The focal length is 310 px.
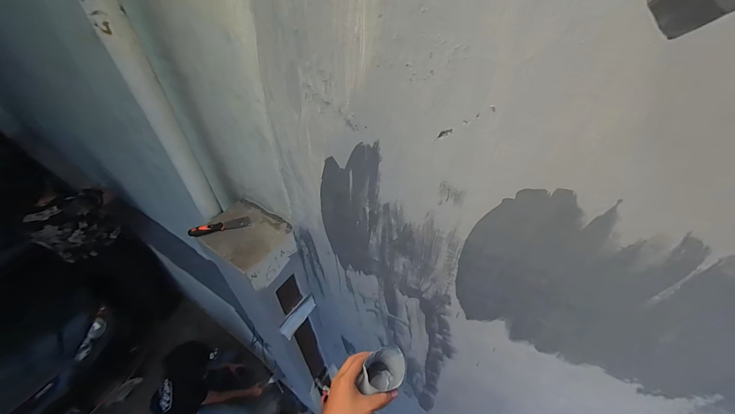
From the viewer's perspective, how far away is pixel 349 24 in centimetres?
51.3

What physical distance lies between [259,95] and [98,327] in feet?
7.47

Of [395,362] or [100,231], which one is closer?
[395,362]

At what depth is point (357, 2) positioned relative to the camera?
1.575 feet

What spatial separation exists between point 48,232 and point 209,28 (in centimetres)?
219.2

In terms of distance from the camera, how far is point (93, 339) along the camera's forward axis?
2.14 metres

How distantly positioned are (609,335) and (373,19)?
697mm

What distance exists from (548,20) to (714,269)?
40.1 centimetres

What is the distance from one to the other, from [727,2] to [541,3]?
6.58 inches

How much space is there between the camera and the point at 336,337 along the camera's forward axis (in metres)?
1.59

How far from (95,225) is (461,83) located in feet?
8.49

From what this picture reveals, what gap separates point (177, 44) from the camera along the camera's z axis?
2.695 ft

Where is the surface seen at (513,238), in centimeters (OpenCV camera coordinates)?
(27.1, 5.8, 58.2)

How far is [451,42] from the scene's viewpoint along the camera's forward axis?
0.44m

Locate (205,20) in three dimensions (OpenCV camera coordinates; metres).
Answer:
(-0.357, -0.410, 0.693)

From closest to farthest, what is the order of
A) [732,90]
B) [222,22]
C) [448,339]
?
1. [732,90]
2. [222,22]
3. [448,339]

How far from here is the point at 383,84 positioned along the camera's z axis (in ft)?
1.77

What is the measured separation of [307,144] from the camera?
0.77 metres

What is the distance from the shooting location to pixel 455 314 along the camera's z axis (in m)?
0.85

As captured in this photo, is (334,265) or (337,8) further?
(334,265)

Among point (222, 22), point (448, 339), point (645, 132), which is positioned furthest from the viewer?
point (448, 339)

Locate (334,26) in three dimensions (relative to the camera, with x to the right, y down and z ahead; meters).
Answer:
(-0.056, -0.307, 0.536)

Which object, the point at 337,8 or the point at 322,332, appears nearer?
the point at 337,8
